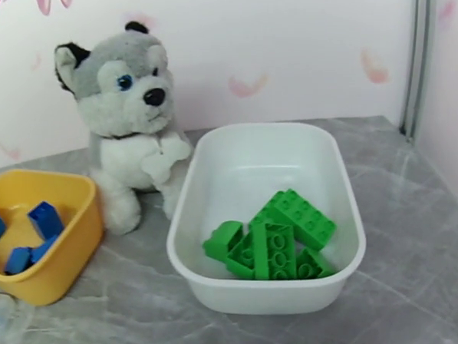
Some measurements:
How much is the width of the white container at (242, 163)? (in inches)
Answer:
6.3
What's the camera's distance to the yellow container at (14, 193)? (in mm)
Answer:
409
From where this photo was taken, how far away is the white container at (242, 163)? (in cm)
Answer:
42.8
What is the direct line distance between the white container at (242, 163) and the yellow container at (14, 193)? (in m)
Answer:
0.351
